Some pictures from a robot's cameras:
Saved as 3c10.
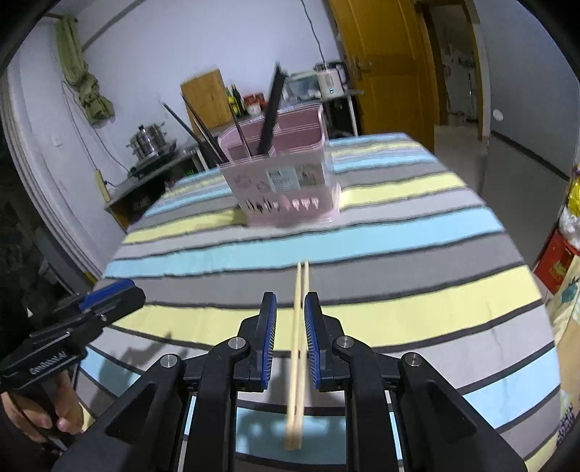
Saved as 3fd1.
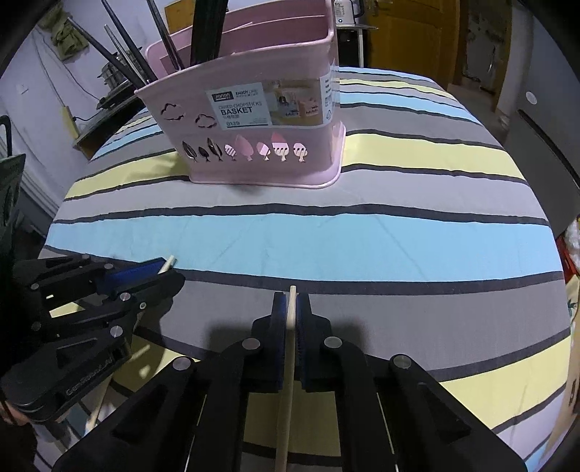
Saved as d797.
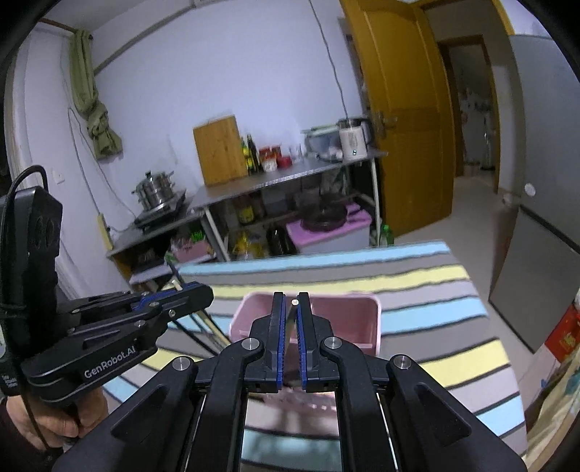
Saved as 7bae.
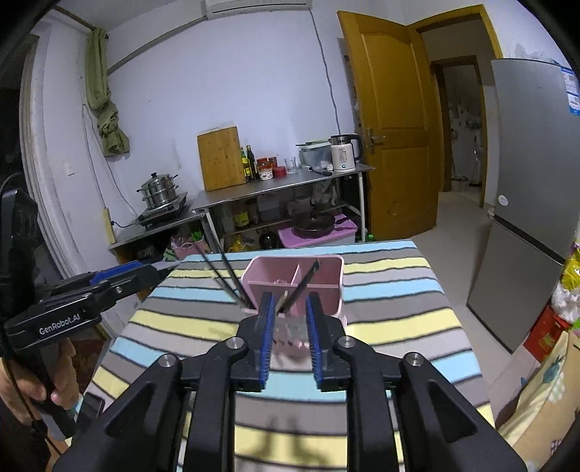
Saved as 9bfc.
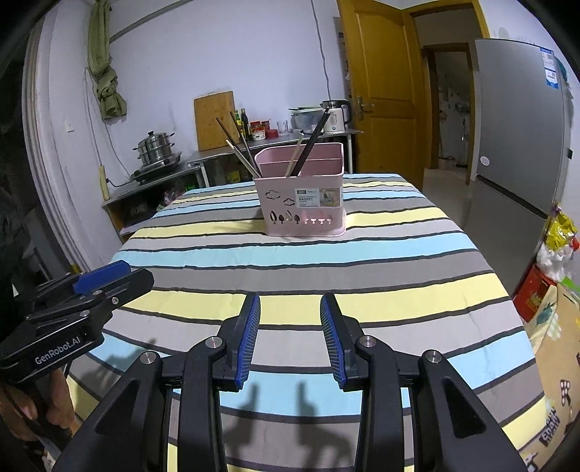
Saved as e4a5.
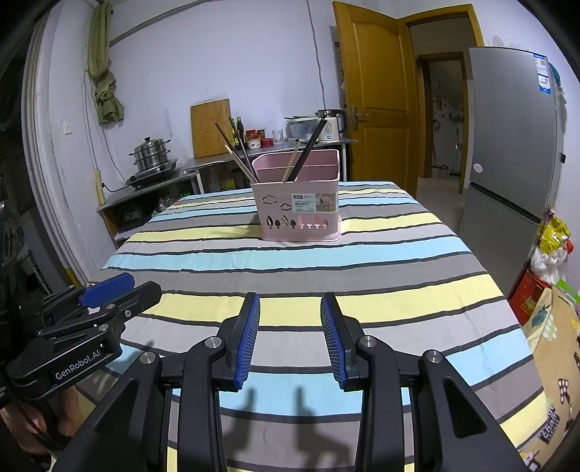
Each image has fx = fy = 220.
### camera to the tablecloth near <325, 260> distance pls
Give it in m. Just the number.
0.327

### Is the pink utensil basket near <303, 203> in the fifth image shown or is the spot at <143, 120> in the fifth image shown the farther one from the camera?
spot at <143, 120> in the fifth image shown

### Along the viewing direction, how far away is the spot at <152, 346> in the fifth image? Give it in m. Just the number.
0.222

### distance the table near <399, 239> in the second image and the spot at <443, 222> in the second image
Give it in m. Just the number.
0.040

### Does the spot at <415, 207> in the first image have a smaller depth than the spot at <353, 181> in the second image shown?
No

